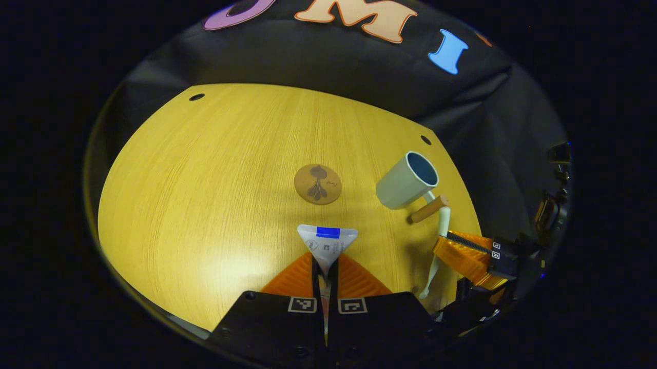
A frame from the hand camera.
1. closer to camera: pixel [306, 212] or pixel [209, 113]? Tell me briefly.
It looks like pixel [306, 212] is nearer.
2. Give the pixel coordinates of the wooden desktop.
[205, 195]
3. Pixel [426, 128] or the round brown coaster, farther from camera? Tell me briefly.
It would be pixel [426, 128].
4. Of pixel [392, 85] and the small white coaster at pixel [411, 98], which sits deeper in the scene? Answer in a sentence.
I can't tell, because I don't see any small white coaster.
5. depth of pixel [248, 178]
Tell me briefly.
Roughly 10.0 inches from the viewpoint.
